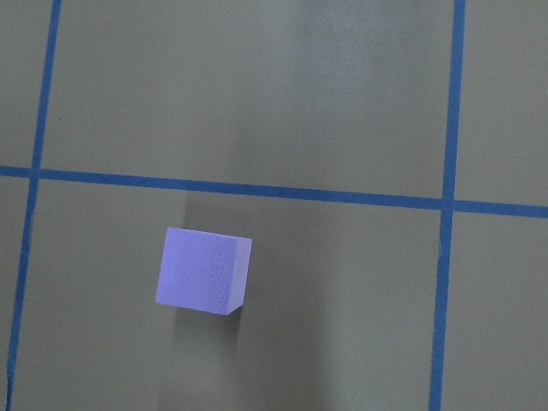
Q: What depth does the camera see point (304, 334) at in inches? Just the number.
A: 14.7
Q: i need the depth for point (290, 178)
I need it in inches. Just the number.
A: 15.2
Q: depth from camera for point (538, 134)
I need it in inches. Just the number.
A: 14.2
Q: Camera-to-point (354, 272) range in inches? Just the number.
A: 14.7
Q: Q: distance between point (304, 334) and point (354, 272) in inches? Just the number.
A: 2.8
